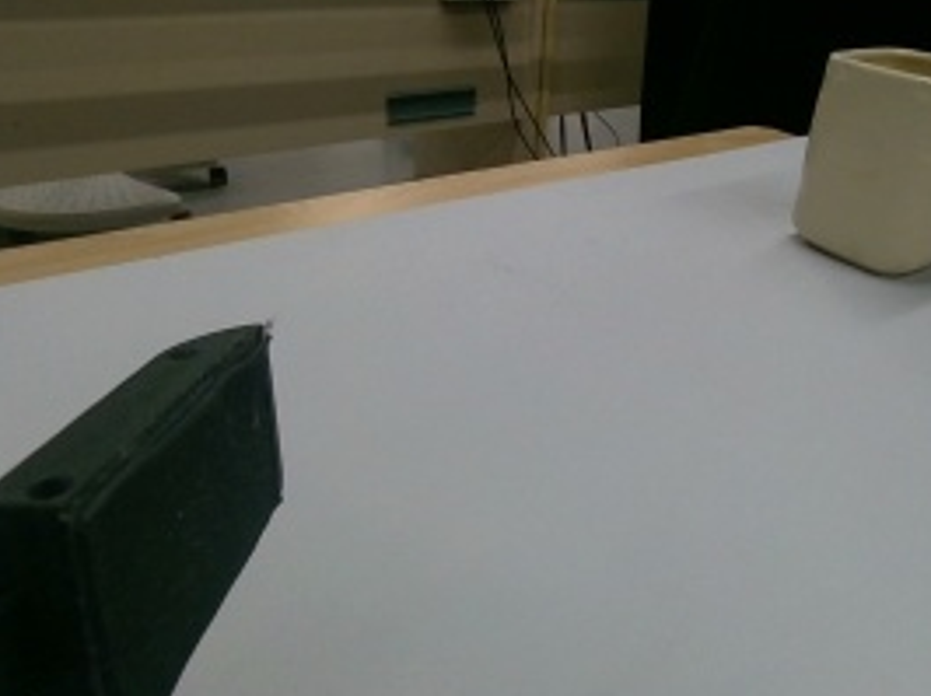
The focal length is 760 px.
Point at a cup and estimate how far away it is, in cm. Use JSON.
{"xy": [915, 110], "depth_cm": 37.6}
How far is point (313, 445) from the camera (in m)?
0.268
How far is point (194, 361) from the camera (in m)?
0.083
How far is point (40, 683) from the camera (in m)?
0.061
